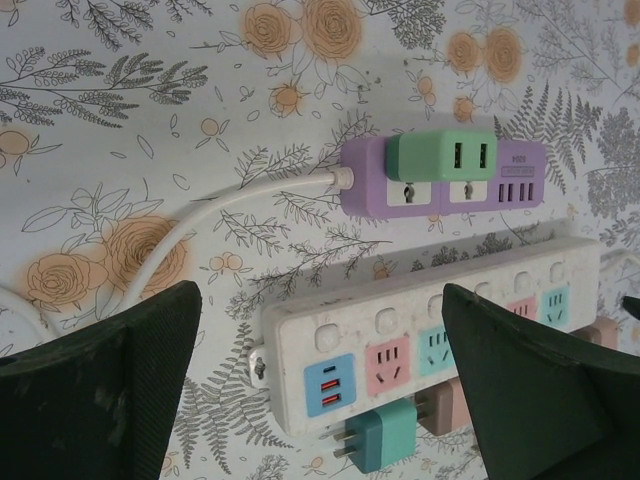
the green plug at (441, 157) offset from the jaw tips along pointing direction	72mm
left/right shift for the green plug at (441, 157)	right by 59mm
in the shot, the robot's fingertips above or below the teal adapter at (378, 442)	above
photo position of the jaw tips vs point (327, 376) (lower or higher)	higher
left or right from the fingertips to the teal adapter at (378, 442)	right
